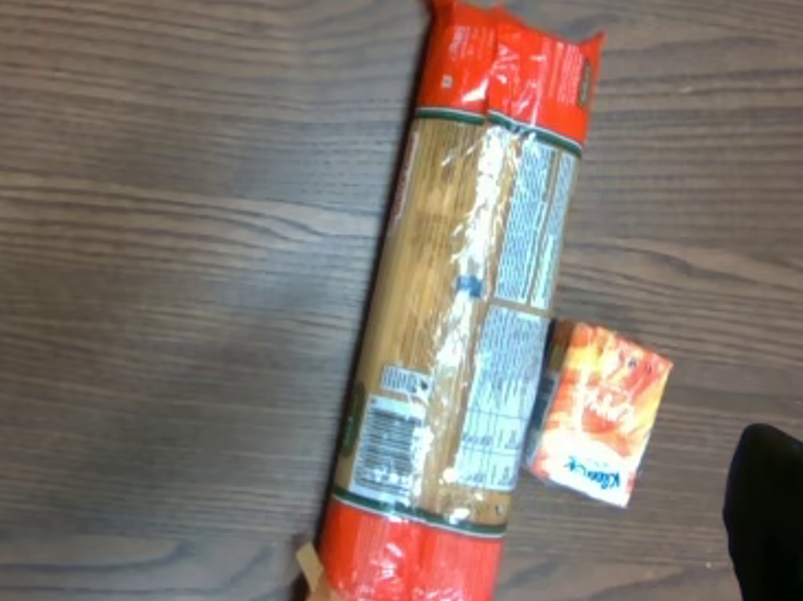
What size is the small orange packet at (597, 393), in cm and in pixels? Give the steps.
Actual size ≈ 7.2 cm
Endpoints: (568, 484), (617, 334)
Size in the image = √((617 − 568)² + (484 − 334)²) = 158 px
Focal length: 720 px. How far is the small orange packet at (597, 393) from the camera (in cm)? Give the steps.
Distance = focal length × actual size ÷ size in the image = 720 × 7.2 ÷ 158 = 32.8 cm
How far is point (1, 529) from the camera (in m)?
0.323
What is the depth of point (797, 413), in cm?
37.3
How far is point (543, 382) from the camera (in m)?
0.339
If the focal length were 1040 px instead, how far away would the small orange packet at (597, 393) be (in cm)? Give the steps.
Distance = focal length × actual size ÷ size in the image = 1040 × 7.2 ÷ 158 = 47.4 cm
